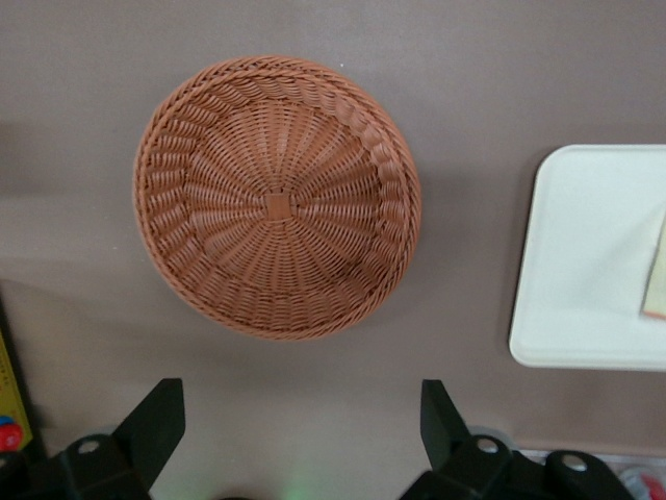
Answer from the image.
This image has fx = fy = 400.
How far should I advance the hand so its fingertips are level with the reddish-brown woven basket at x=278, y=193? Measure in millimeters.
Along the tool axis, the reddish-brown woven basket at x=278, y=193 sits beyond the tool tip by 296 mm.
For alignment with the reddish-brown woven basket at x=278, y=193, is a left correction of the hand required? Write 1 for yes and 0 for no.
1
